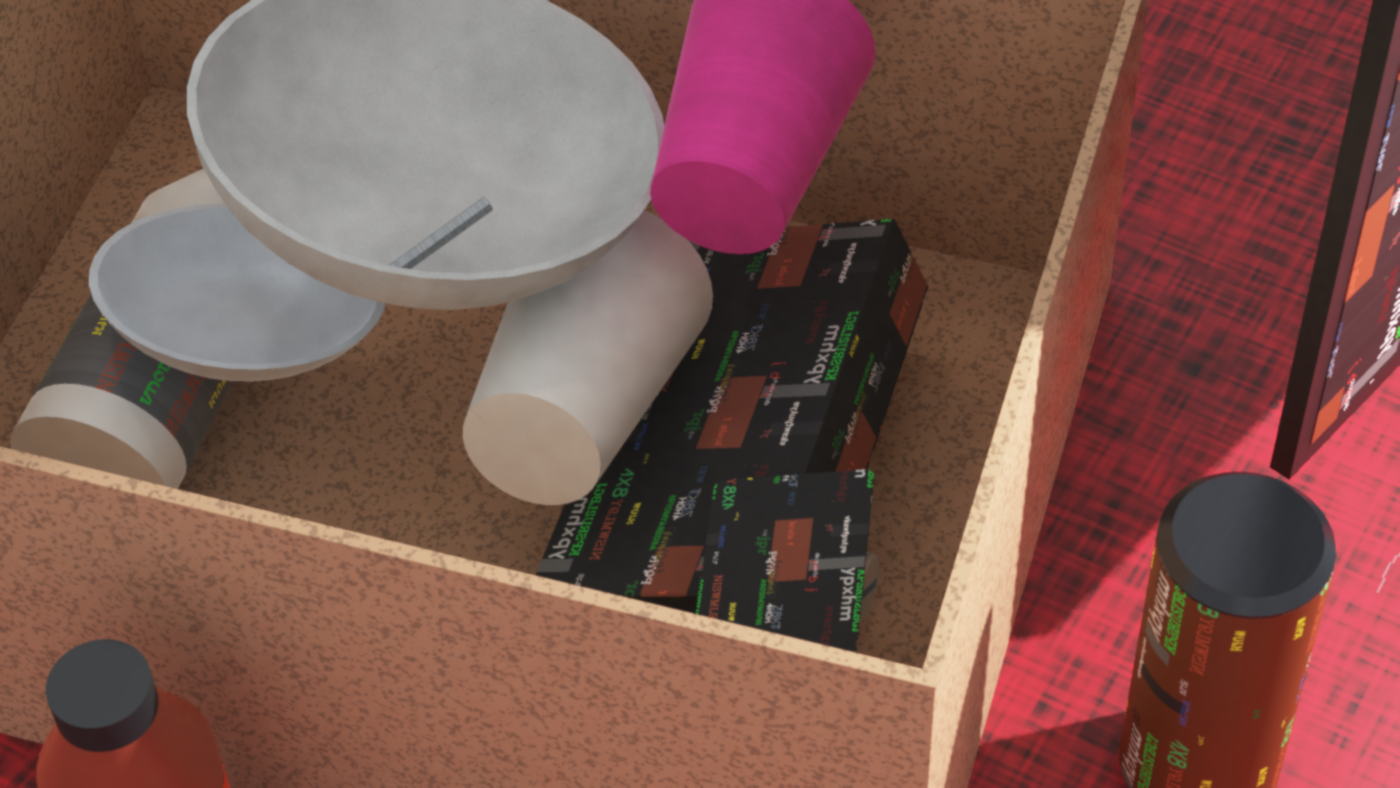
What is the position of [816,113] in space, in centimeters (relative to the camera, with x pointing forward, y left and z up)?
(92.4, -3.8, 9.1)

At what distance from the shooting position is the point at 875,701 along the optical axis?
0.786 meters

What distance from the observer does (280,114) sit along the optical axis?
97.4 cm

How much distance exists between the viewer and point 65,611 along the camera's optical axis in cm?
88.7

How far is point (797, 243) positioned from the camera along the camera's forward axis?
102.1 centimetres

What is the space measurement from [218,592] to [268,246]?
0.393 feet

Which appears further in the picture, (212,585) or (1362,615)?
(1362,615)

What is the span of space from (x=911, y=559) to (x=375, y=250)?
0.715 ft

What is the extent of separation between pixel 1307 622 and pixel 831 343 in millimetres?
209

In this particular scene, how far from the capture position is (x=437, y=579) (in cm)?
80.5

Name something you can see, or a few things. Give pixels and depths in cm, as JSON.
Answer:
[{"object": "cup", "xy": [755, 115], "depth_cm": 91.1}, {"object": "bowl", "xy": [221, 299], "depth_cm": 100.6}]

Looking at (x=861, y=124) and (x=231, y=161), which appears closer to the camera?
(x=231, y=161)

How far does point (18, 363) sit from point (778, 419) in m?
0.301

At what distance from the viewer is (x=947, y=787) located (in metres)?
0.874

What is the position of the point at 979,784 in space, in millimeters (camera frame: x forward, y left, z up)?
(947, -93, -130)

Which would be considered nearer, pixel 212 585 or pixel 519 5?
pixel 212 585

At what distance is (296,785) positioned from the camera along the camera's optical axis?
3.060 feet

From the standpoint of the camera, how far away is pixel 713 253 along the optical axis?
1.037 meters
